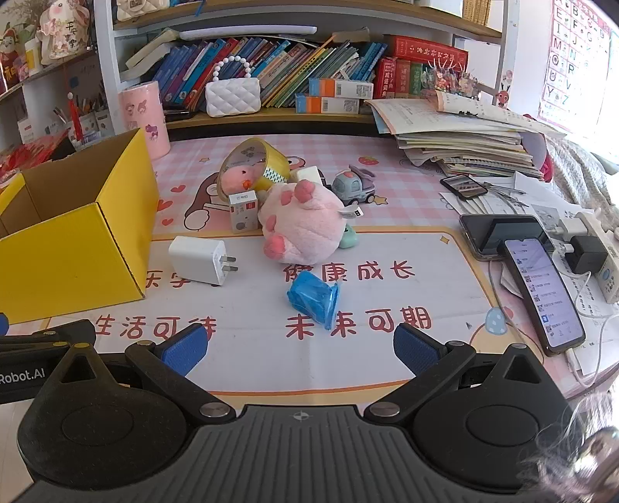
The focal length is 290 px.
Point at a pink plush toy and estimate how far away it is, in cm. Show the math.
Pixel: (302, 228)
Edge pixels: (278, 261), (319, 180)
Span in pixels = sqrt((319 - 278)^2 + (261 - 180)^2) = 91 px
True span ≈ 8.6 cm
Distance = focal length * true span / span in pixels = 290 * 8.6 / 91 = 27.4 cm
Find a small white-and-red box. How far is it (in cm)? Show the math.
Pixel: (243, 213)
Edge pixels: (230, 212), (257, 209)
Span in pixels = sqrt((257 - 230)^2 + (212 - 209)^2) = 27 px
True span ≈ 3.1 cm
Distance = focal length * true span / span in pixels = 290 * 3.1 / 27 = 33.3 cm
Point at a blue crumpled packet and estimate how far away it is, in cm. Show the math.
Pixel: (314, 298)
Edge pixels: (292, 282), (338, 310)
Span in pixels = sqrt((338 - 292)^2 + (310 - 282)^2) = 54 px
True span ≈ 4.6 cm
Distance = focal length * true span / span in pixels = 290 * 4.6 / 54 = 24.7 cm
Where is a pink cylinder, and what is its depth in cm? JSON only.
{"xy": [143, 120], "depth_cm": 46.5}
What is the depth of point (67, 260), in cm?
20.4
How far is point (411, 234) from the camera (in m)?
0.344
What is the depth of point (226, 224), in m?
0.356
